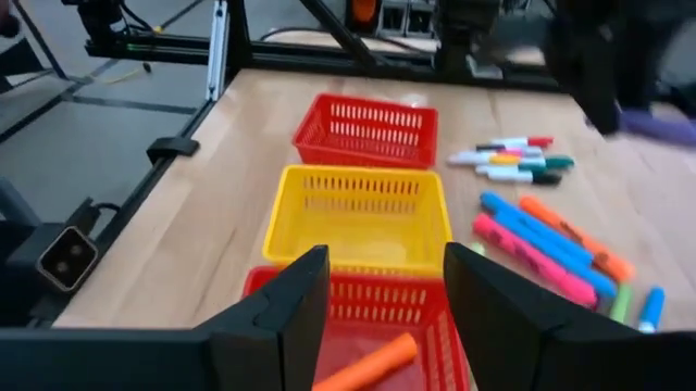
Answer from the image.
- Along the viewing direction, how far away is the orange marker at (364, 367), in inches? Answer in a sentence.
- The camera depth at the orange marker at (364, 367) is 9.9 inches.
- Along the viewing direction, how far away is point (122, 187), in inches? Answer in a sentence.
- The camera depth at point (122, 187) is 60.4 inches.
- Along the viewing direction, how far away is point (131, 80), in inches? Answer in a sentence.
- The camera depth at point (131, 80) is 86.9 inches.
- Along the viewing direction, how far away is point (380, 306), in inches? Answer in a sentence.
- The camera depth at point (380, 306) is 11.0 inches.
- Along the viewing direction, how far away is point (92, 147), in inches? Answer in a sentence.
- The camera depth at point (92, 147) is 68.1 inches.
- Along the viewing direction, how far away is point (498, 112), in inches? Answer in a sentence.
- The camera depth at point (498, 112) is 20.9 inches.
- Can you tell me which is farther away, point (369, 308) or point (351, 259)? Answer in a sentence.
- When point (369, 308) and point (351, 259) are compared by camera distance, the farther is point (351, 259).
